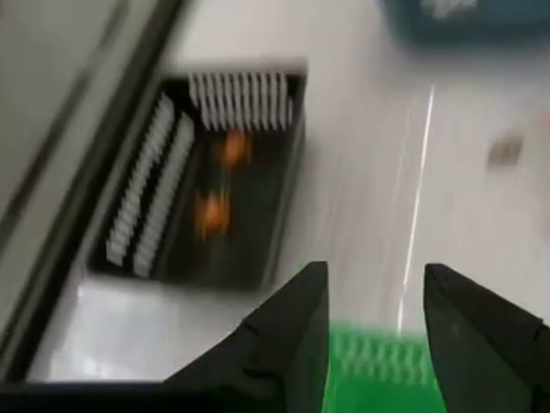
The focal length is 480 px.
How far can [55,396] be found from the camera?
0.123 ft

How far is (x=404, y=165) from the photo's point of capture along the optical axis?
12.38 inches

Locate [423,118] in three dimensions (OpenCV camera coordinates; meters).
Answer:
(0.105, -0.062, 0.325)

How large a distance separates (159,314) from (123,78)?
21.0 cm

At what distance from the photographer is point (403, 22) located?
332 mm

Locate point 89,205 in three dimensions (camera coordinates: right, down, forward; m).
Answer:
(-0.137, -0.001, 0.375)

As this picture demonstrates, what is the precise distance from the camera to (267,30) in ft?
1.358

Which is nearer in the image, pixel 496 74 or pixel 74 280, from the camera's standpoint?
pixel 496 74

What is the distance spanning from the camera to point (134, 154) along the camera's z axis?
327mm

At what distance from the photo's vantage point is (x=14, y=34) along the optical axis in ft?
6.915

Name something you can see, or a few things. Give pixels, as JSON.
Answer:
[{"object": "black mesh bin", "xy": [214, 182]}]

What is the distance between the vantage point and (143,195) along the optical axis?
33.0cm

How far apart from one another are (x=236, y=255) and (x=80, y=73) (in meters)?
1.769

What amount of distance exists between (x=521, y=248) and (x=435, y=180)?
0.068 metres

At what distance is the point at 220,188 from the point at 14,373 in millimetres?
177

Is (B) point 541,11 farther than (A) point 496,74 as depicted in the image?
No

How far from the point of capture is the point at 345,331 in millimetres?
227

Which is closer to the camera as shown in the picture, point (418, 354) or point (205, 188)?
point (418, 354)
